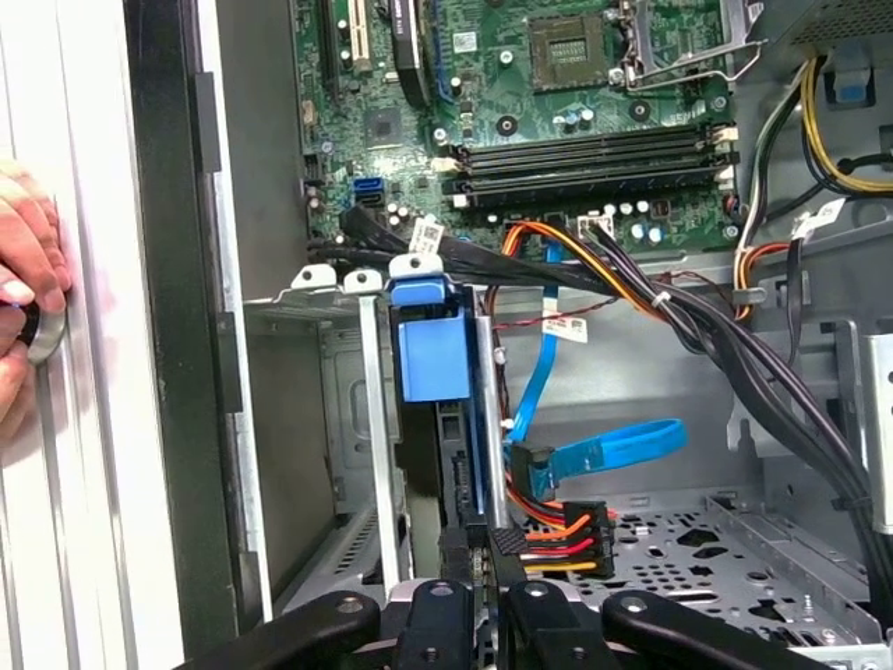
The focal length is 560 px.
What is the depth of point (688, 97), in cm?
30.9
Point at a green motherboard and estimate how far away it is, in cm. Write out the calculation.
Pixel: (519, 87)
Edges: (302, 126), (727, 126)
Size in pixels = 727 − 302 = 425 px
Actual size ≈ 23.8 cm
Depth = focal length × actual size / size in pixels = 560 × 23.8 / 425 = 31.4 cm
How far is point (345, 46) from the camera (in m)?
0.319
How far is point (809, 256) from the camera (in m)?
0.244
